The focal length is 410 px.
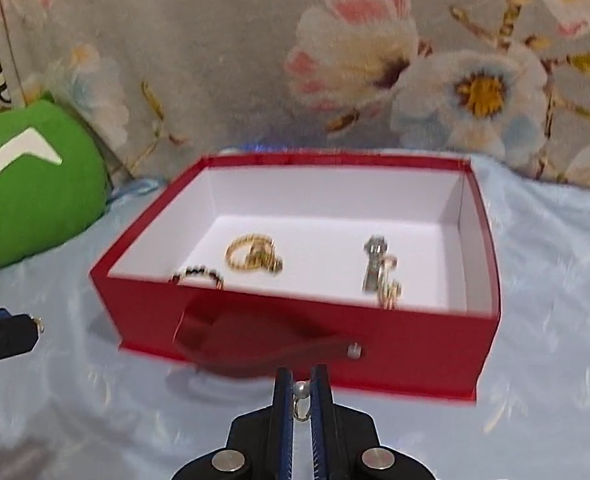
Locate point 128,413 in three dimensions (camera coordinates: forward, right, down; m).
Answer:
(0.290, -0.137, 0.138)

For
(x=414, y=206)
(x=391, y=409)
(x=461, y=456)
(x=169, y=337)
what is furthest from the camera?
(x=414, y=206)

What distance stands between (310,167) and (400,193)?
11.0cm

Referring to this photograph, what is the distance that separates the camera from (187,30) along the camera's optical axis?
0.503 meters

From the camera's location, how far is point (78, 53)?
0.543 meters

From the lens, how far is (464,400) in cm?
27.9

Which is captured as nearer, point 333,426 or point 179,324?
point 333,426

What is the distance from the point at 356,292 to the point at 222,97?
35.3 centimetres

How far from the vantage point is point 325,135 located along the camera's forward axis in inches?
22.62

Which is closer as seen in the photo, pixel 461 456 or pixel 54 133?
pixel 461 456

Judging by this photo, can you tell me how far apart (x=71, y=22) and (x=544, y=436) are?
2.553 feet

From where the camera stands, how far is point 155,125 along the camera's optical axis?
0.615 meters

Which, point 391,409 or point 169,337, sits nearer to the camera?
point 391,409

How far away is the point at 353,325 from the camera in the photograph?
26.5 cm

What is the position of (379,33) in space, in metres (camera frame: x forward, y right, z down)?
(0.453, 0.102, -0.257)

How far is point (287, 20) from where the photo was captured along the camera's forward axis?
0.470 m

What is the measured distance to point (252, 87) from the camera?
1.807 feet

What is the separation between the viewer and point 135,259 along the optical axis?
381 millimetres

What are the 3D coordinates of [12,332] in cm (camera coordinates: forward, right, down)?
(15.1, -12.9, 3.9)

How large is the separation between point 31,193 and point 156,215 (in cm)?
30.2

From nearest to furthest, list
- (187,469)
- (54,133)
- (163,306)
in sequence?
(187,469)
(163,306)
(54,133)

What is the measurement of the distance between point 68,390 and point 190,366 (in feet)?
0.394

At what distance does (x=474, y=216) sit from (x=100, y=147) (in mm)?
610
